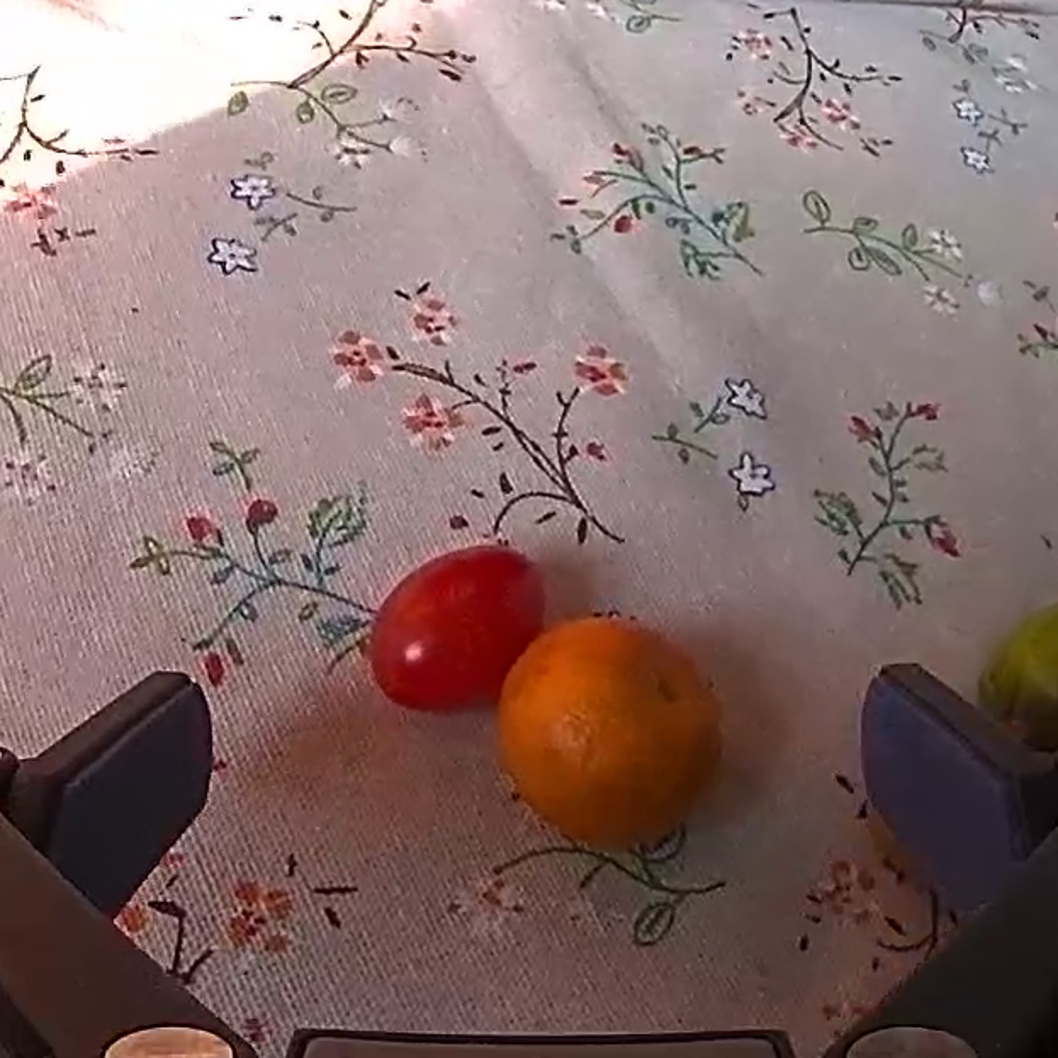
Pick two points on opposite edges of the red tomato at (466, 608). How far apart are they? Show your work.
Real size ≈ 2.8 cm
Endpoints: (402, 705), (509, 545)
Size in pixels = √((509 − 402)² + (705 − 545)²) = 192 px
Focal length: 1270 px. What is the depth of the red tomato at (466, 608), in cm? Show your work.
Depth = focal length × real size / size in pixels = 1270 × 2.8 / 192 = 18.5 cm
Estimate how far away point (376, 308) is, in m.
0.231
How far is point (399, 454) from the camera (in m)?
0.212
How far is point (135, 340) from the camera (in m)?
0.209
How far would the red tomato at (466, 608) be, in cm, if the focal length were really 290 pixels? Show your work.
Depth = focal length × real size / size in pixels = 290 × 2.8 / 192 = 4.2 cm
